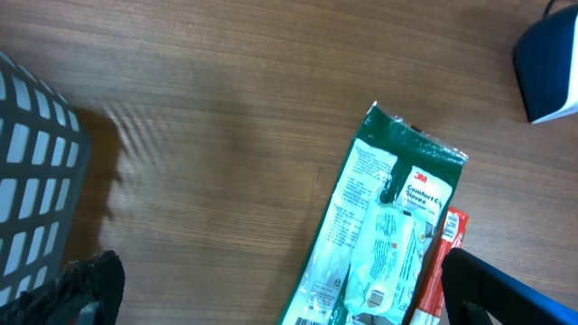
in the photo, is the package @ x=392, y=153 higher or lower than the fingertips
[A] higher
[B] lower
A
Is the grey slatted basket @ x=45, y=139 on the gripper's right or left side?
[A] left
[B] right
A
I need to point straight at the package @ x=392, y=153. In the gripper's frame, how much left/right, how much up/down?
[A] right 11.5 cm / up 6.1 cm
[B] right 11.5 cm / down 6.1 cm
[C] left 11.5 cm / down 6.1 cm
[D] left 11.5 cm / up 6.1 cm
B
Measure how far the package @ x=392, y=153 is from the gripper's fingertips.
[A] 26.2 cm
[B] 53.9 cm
A
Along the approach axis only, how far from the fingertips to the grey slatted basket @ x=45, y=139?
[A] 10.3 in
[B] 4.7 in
B
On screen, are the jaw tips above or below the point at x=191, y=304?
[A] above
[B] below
A
